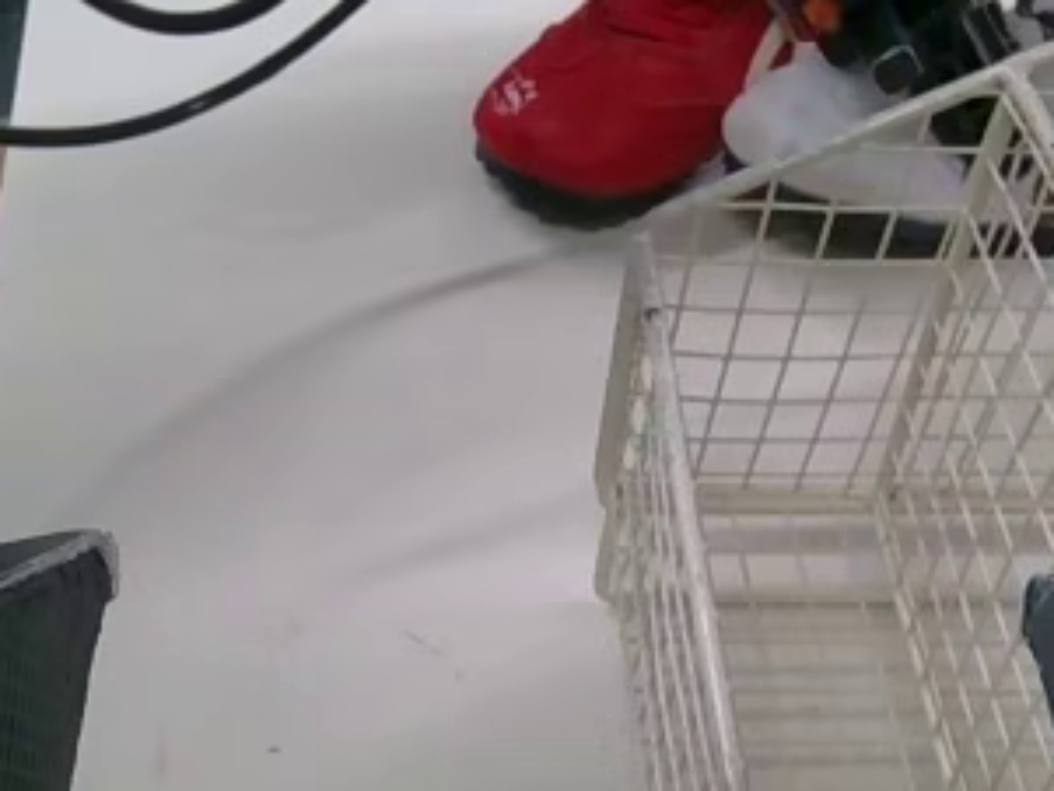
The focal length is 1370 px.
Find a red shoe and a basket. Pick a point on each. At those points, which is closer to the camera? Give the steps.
Red shoe: at (604, 117), depth ≈ 42.9 cm
Basket: at (922, 397), depth ≈ 34.9 cm
Comparison: 34.9 < 42.9
Closer: basket
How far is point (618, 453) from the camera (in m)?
0.315
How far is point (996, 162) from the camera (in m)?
0.285
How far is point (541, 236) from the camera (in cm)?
43.2
